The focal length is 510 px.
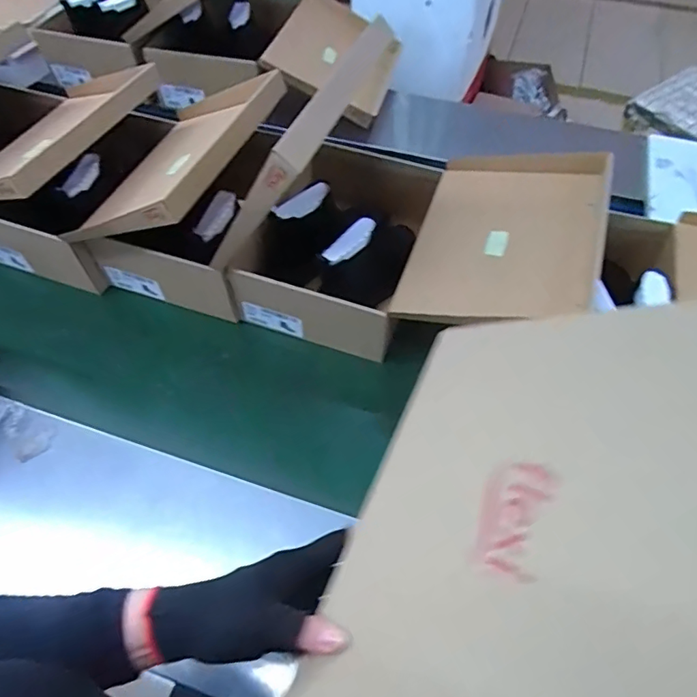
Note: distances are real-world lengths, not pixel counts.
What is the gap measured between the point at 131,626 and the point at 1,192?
638 millimetres

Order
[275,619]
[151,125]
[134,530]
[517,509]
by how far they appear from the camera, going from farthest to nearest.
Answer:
[151,125]
[134,530]
[275,619]
[517,509]

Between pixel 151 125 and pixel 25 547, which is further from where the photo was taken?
pixel 151 125

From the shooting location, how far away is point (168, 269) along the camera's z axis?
0.80m

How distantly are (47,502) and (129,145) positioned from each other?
0.58m

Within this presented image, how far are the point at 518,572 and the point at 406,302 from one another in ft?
1.57

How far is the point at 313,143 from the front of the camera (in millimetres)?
571

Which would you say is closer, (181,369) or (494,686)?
(494,686)

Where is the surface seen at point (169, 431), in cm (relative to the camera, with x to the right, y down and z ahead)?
(-27.6, 12.8, 78.6)

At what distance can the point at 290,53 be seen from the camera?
1.10 metres

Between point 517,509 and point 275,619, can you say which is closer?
point 517,509

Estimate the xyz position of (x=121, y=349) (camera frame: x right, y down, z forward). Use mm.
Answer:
(-376, 2, 842)

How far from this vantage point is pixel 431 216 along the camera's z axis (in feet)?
2.65

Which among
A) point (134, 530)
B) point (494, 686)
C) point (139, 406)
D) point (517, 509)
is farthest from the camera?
point (139, 406)

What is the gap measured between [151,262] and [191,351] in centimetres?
15.1

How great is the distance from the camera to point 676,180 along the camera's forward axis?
1.02 metres

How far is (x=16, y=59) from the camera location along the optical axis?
114.1 cm

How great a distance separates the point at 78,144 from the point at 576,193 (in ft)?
2.44

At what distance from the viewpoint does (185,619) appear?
0.36m

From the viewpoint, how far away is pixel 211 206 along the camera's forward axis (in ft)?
2.53

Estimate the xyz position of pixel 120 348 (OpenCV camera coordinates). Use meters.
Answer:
(-0.377, -0.001, 0.843)

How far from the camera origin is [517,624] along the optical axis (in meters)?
0.28

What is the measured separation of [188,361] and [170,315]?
98mm
